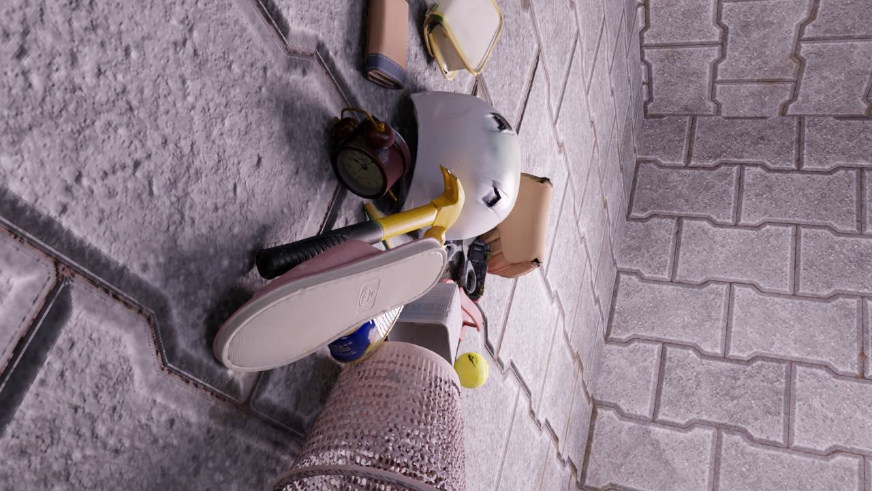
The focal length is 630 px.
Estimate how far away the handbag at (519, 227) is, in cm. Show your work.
Opposite edges: (522, 173), (508, 278)
Actual size across the line of sight ≈ 20.0 cm
Size in the image = sqrt((522 - 508)^2 + (278 - 173)^2) = 106 px
Depth = focal length * actual size / size in the image = 630 * 20.0 / 106 = 118.9 cm
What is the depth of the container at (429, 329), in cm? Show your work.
Opposite edges: (454, 283), (427, 349)
Actual size across the line of sight ≈ 10.4 cm
Size in the image = sqrt((454 - 427)^2 + (349 - 283)^2) = 71 px
Depth = focal length * actual size / size in the image = 630 * 10.4 / 71 = 92.3 cm
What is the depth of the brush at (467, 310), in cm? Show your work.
Opposite edges: (443, 280), (461, 341)
Actual size across the line of sight ≈ 10.6 cm
Size in the image = sqrt((461 - 443)^2 + (341 - 280)^2) = 64 px
Depth = focal length * actual size / size in the image = 630 * 10.6 / 64 = 104.3 cm
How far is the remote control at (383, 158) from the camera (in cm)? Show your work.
Opposite edges: (369, 114), (371, 199)
Actual size across the line of sight ≈ 11.3 cm
Size in the image = sqrt((371 - 369)^2 + (199 - 114)^2) = 85 px
Depth = focal length * actual size / size in the image = 630 * 11.3 / 85 = 83.8 cm
